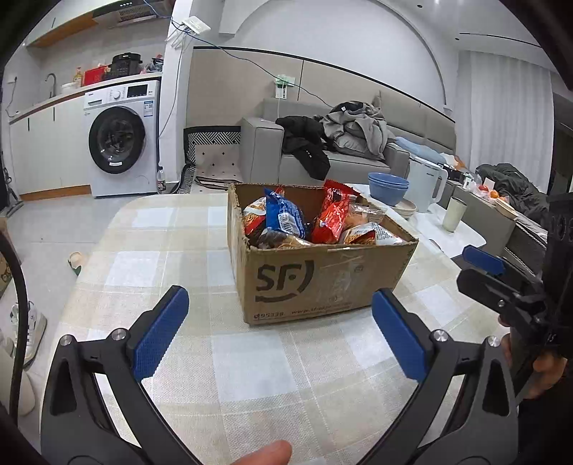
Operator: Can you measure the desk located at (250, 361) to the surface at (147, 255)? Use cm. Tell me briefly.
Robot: 26.3 centimeters or so.
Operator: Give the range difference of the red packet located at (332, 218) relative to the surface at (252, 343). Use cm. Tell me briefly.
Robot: Approximately 4.2 centimeters.
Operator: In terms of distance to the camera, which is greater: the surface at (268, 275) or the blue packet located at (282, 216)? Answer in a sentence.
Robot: The blue packet located at (282, 216) is further.
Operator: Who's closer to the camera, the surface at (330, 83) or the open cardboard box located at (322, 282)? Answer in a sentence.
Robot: The nearer one is the open cardboard box located at (322, 282).
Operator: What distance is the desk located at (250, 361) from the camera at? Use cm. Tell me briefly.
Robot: Approximately 22.2 centimeters.
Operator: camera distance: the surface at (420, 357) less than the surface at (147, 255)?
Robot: yep
